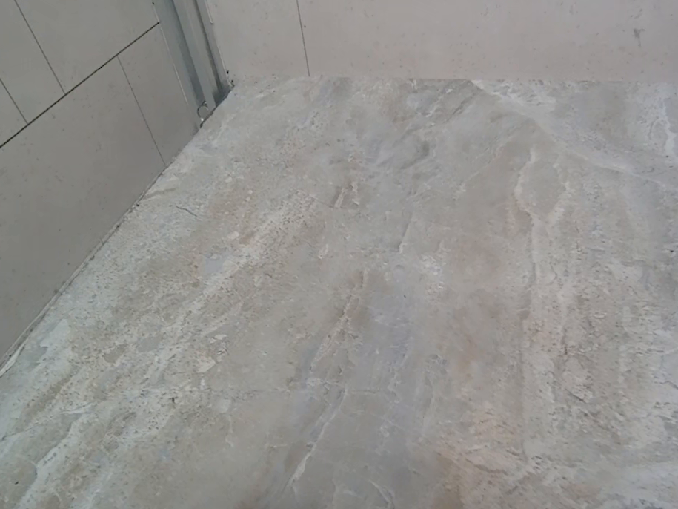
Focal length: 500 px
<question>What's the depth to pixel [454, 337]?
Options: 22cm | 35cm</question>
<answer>22cm</answer>
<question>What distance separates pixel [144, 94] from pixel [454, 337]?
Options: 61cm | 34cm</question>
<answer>34cm</answer>
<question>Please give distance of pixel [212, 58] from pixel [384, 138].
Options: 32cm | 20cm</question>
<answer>20cm</answer>
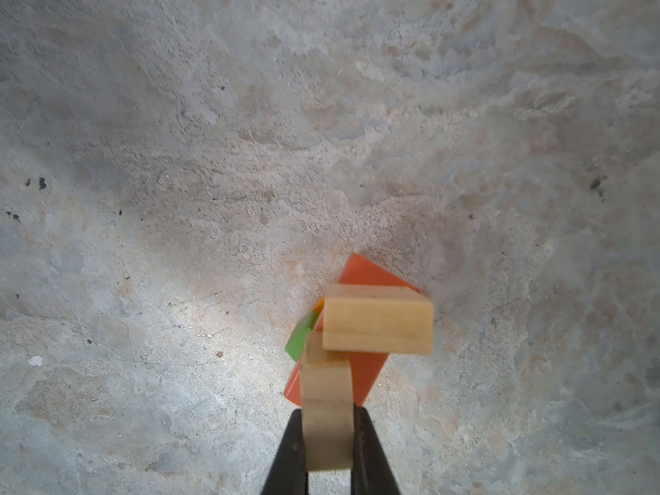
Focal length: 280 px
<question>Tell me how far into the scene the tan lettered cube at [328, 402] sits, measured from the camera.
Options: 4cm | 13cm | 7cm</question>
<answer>7cm</answer>
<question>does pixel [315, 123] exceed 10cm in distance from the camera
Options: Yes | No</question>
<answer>Yes</answer>
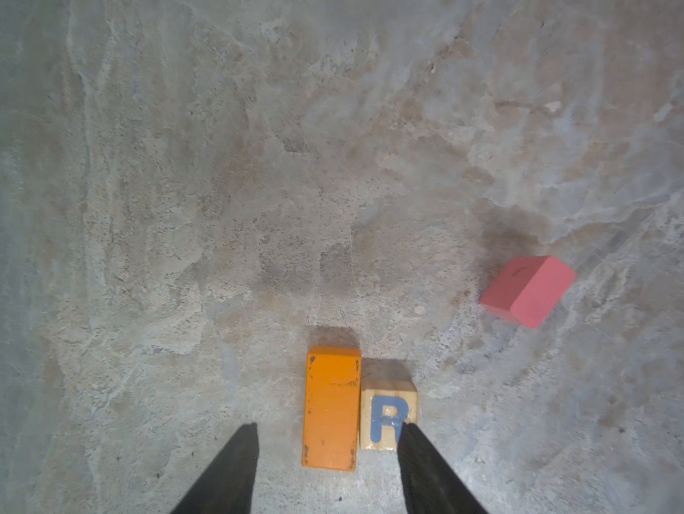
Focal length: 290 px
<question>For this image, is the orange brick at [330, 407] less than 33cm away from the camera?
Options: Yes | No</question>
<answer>Yes</answer>
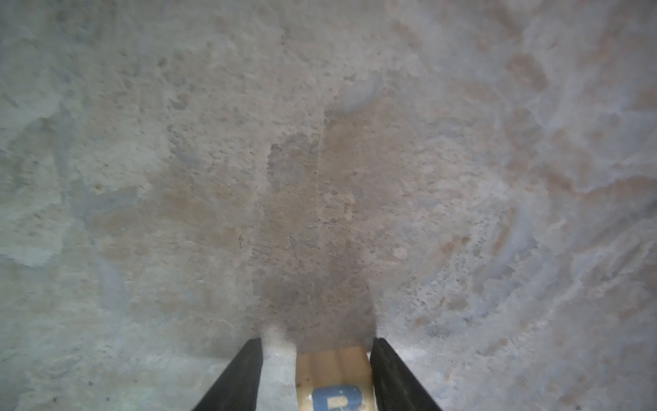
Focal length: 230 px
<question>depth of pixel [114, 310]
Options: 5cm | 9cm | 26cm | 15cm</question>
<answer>9cm</answer>
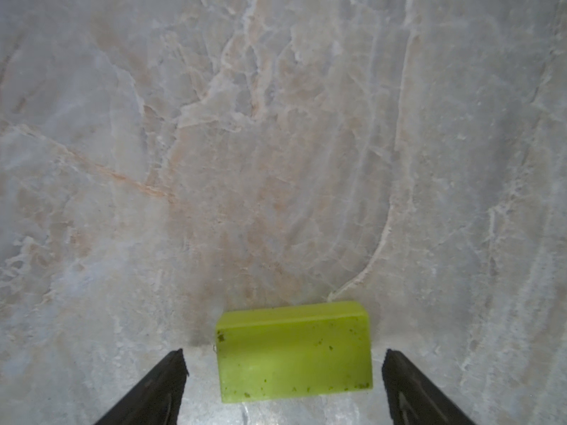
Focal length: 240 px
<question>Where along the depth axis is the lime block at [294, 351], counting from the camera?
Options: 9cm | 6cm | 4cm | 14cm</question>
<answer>9cm</answer>
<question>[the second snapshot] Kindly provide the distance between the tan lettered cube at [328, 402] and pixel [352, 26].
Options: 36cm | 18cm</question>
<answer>18cm</answer>
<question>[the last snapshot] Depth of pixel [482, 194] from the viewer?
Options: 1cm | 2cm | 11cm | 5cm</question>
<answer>11cm</answer>
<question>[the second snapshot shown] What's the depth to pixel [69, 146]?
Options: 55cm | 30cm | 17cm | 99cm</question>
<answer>17cm</answer>
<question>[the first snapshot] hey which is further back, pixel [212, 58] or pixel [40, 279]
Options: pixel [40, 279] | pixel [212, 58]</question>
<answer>pixel [212, 58]</answer>
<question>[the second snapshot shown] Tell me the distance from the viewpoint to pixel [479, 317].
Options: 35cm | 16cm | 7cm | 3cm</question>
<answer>16cm</answer>
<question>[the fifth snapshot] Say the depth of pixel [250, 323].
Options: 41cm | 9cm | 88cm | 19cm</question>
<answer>9cm</answer>
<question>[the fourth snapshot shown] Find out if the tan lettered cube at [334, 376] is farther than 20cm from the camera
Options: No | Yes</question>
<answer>No</answer>
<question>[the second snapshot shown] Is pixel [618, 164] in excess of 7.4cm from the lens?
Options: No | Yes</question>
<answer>Yes</answer>
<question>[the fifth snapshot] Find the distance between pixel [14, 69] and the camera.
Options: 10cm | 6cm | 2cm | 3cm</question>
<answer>10cm</answer>
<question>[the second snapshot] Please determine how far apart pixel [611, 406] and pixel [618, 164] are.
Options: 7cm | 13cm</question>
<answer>13cm</answer>
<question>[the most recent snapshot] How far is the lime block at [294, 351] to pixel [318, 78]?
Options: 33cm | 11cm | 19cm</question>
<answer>11cm</answer>
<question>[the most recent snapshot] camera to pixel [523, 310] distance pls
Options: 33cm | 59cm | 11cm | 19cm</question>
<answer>11cm</answer>
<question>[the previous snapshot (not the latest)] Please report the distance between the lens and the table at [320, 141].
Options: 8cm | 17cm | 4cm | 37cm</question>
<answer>8cm</answer>
